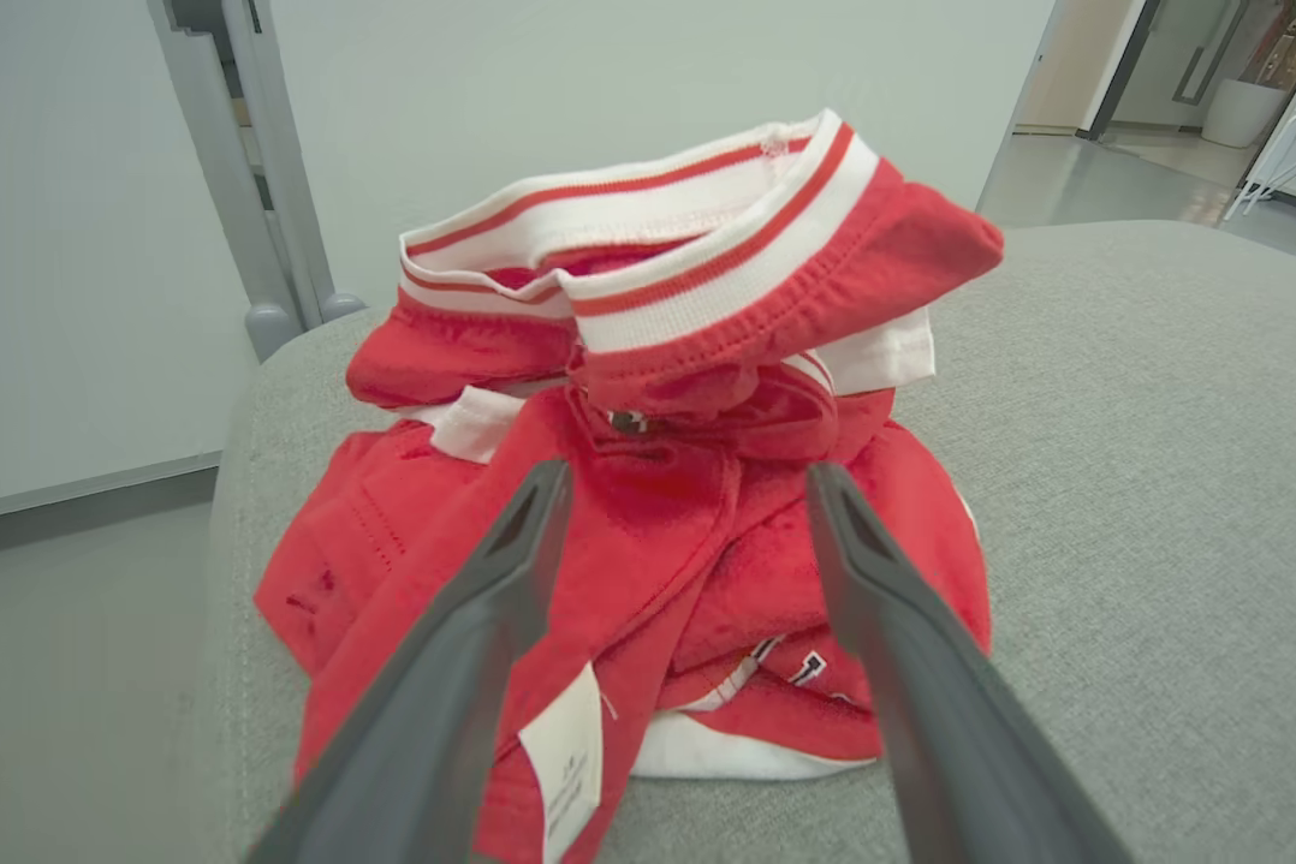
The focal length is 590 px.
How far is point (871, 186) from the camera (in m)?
0.131
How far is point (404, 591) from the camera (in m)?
0.145
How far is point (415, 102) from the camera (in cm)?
53.5
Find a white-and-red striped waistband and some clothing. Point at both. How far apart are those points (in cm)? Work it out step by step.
White-and-red striped waistband: pixel (678, 226), depth ≈ 13.5 cm
Clothing: pixel (666, 552), depth ≈ 15.1 cm
Offset across the image ≈ 7.8 cm
Depth offset = 15.1 - 13.5 = 1.6 cm
Total distance = √(offset across the image² + depth offset²) = √(7.8² + 1.6²) = 8.0 cm
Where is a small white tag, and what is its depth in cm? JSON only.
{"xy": [565, 756], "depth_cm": 13.1}
